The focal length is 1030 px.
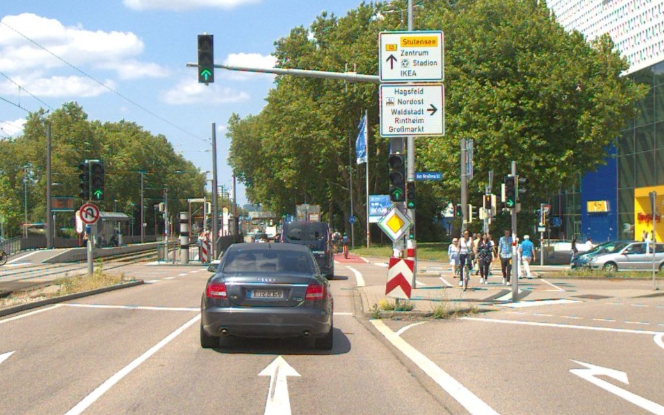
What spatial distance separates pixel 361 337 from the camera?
52.4ft

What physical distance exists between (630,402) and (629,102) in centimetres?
6204

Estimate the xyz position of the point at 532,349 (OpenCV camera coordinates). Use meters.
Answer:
(2.84, 1.92, 14.69)

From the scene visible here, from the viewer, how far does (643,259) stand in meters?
44.6

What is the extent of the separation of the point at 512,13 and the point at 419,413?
201 feet

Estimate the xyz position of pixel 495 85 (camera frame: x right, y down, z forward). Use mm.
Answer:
(10352, -7391, 65963)

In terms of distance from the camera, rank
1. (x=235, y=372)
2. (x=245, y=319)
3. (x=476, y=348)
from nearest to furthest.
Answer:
(x=235, y=372)
(x=245, y=319)
(x=476, y=348)

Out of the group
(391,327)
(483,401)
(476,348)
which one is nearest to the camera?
(483,401)

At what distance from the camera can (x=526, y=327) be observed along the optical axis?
18995 mm

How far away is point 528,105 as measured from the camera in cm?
6473

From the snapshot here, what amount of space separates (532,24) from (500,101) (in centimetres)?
557

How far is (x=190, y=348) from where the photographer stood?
1388 centimetres

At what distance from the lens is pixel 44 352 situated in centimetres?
1322

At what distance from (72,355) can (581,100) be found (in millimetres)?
56461

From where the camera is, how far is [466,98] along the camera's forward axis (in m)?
65.9

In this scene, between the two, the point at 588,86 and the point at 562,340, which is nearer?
the point at 562,340

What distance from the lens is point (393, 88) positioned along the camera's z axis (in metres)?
25.0

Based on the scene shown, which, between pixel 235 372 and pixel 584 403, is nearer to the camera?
pixel 584 403

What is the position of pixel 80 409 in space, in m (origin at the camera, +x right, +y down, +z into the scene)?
(-2.18, 1.67, 8.87)

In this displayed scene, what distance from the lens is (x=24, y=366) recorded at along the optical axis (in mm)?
11717

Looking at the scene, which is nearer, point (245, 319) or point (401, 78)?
point (245, 319)

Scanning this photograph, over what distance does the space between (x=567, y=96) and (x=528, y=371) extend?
181ft

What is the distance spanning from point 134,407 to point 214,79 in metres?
16.9
